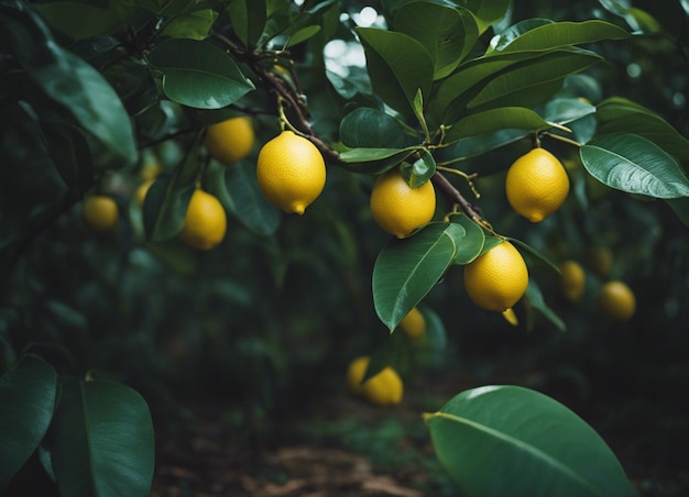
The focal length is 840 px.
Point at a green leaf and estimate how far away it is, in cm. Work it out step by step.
Location: (564, 35)
Opposite edges: (491, 44), (629, 33)
Apparent size = √((629 − 491)² + (44 − 33)²) = 138 px
True size ≈ 12.3 cm
Distance = focal length × true size ÷ apparent size = 840 × 12.3 ÷ 138 = 74.9 cm
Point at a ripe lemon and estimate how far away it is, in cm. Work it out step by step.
Location: (291, 172)
Opposite edges: (283, 131), (299, 214)
Apparent size = √((299 − 283)² + (214 − 131)²) = 85 px
True size ≈ 7.9 cm
Distance = focal length × true size ÷ apparent size = 840 × 7.9 ÷ 85 = 78.1 cm
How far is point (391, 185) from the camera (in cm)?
78.0
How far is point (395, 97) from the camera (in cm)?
80.4
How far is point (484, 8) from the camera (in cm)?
80.9
